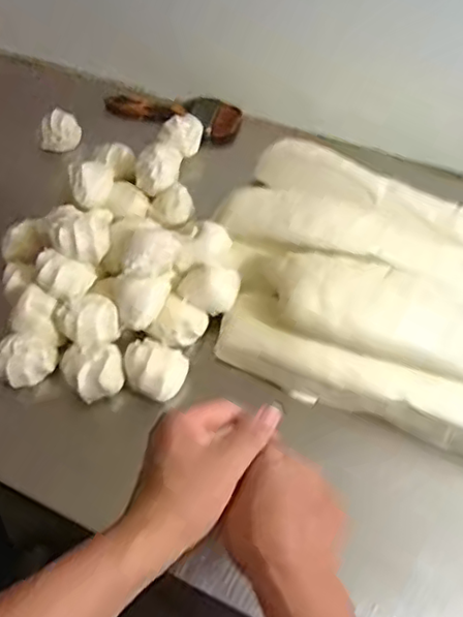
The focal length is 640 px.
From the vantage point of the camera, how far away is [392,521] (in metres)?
0.685

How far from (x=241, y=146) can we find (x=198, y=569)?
0.583m

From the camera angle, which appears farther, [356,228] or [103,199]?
[103,199]

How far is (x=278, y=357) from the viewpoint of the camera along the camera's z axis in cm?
65.3

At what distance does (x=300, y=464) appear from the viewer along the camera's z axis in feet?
1.612

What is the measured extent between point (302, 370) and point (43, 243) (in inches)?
12.33

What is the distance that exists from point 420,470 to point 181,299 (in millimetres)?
294

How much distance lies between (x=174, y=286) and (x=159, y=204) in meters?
0.138

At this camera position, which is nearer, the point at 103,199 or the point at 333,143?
the point at 103,199

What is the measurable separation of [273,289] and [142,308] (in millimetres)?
138

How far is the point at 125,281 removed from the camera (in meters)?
0.666

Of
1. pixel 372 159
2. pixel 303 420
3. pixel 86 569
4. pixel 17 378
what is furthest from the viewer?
pixel 372 159

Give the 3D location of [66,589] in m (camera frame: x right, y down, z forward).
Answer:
(-0.106, 0.178, 0.413)

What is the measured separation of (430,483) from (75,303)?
39.8 cm

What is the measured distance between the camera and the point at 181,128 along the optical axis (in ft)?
2.753

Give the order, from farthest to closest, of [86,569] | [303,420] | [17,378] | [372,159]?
[372,159], [303,420], [17,378], [86,569]

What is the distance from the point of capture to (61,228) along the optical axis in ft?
2.194

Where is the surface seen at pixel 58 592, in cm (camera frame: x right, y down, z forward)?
(-11.1, 18.0, 41.2)

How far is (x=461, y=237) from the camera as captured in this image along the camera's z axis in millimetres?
752

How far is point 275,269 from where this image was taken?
26.64 inches

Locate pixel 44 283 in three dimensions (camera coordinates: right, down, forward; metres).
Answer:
(-0.200, -0.027, 0.663)

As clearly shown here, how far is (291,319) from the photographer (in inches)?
25.54

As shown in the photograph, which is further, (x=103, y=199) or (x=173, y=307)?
(x=103, y=199)
